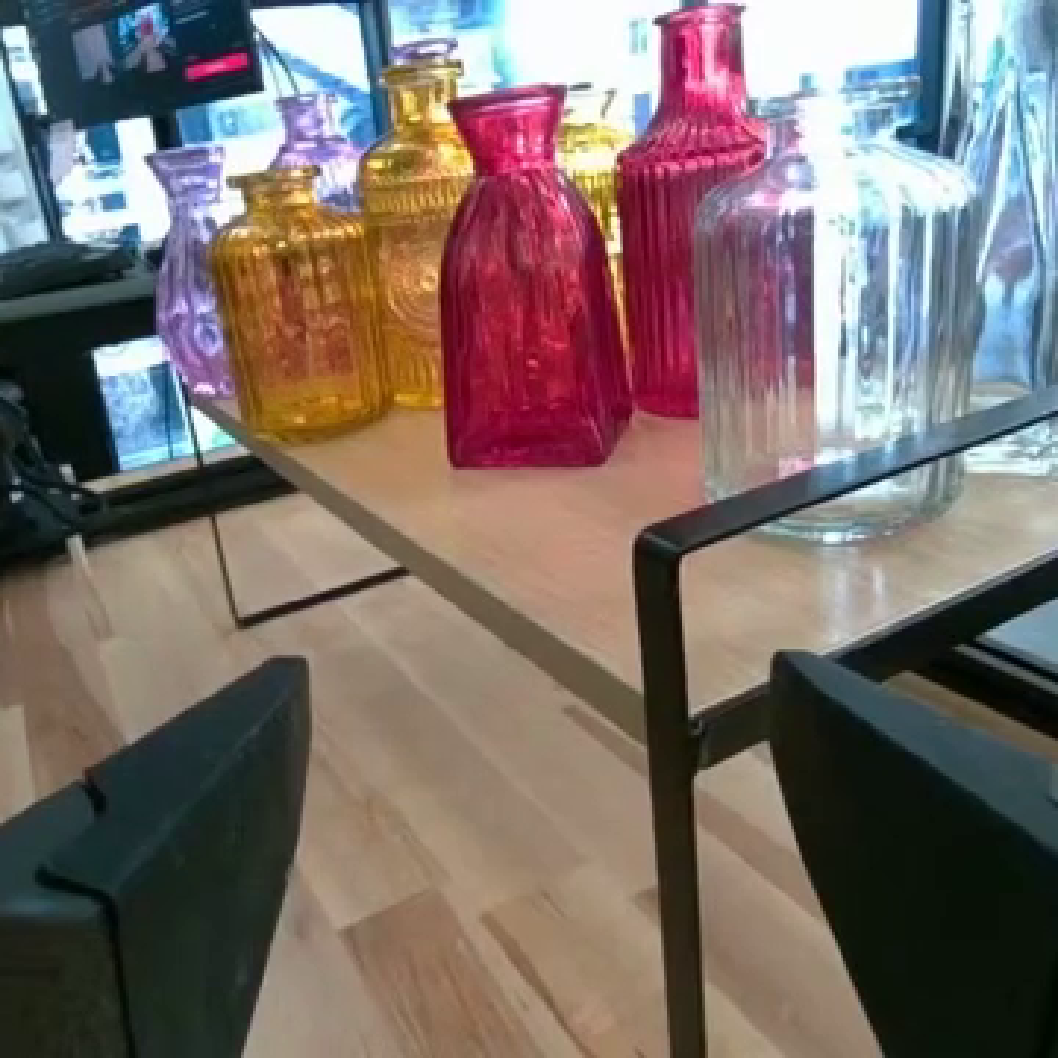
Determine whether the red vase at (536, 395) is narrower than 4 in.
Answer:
yes
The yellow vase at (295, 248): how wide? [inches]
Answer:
approx. 2.3 in
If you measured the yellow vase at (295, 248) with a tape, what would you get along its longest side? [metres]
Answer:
approx. 0.097 m
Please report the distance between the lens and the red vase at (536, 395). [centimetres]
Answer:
approx. 29.4 cm
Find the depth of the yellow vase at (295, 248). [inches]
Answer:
approx. 13.5 in
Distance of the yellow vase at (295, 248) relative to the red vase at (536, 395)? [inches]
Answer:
approx. 4.4 in
